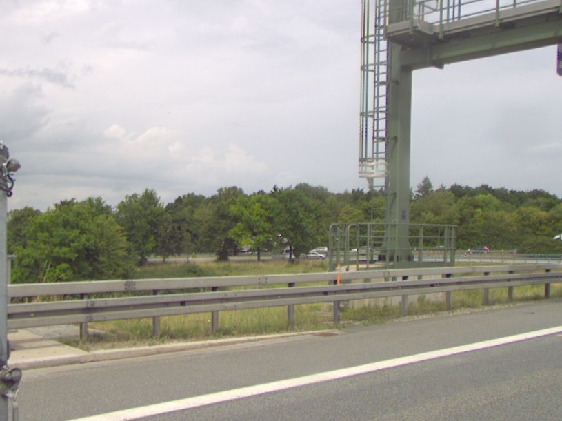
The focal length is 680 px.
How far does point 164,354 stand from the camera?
9.10m

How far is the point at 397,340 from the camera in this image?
11006mm

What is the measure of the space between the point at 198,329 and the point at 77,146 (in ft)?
29.2

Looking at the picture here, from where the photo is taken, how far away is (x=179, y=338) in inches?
405

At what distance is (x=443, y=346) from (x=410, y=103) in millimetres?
9671

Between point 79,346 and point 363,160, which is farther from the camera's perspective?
point 363,160

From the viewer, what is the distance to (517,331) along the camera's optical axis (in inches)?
491

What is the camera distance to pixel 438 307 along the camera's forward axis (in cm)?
1690

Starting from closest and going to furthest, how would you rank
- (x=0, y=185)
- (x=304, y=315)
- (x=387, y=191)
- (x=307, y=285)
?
(x=0, y=185) → (x=307, y=285) → (x=304, y=315) → (x=387, y=191)

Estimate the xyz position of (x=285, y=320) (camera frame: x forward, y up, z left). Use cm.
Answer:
(1294, -200, -8)

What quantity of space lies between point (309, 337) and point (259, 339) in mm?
863

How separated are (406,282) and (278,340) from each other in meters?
5.18

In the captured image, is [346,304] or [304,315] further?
[346,304]

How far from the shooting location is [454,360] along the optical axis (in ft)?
30.2

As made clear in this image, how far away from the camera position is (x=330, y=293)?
43.8 ft

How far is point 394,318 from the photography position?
48.1 ft

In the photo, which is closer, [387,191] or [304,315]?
[304,315]

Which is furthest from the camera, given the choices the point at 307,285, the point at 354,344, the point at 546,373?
the point at 307,285

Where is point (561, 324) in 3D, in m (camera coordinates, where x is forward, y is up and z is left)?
(13.38, -2.03, -5.03)

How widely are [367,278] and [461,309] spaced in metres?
2.21

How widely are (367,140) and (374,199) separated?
5.25 feet

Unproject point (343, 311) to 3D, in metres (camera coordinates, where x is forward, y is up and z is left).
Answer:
(16.04, -2.24, -1.40)

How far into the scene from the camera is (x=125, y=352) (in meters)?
8.96
